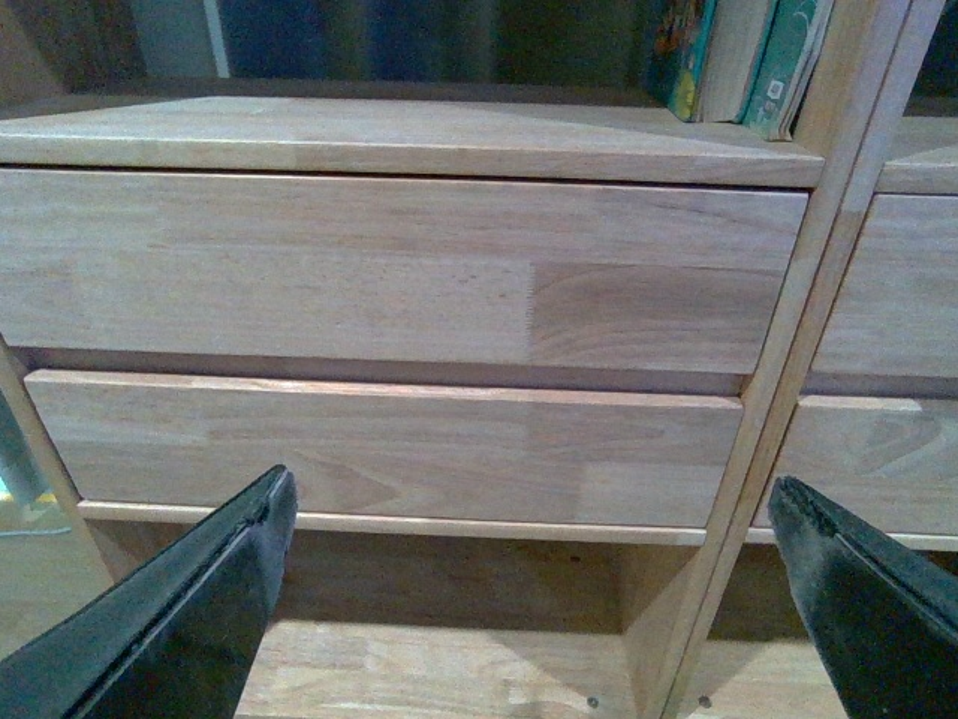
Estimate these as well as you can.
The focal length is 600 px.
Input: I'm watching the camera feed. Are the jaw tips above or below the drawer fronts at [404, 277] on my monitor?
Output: Below.
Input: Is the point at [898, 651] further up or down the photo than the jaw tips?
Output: Down.
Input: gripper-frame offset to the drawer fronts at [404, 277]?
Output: Left by 5.8 cm, down by 8.0 cm, forward by 30.3 cm.
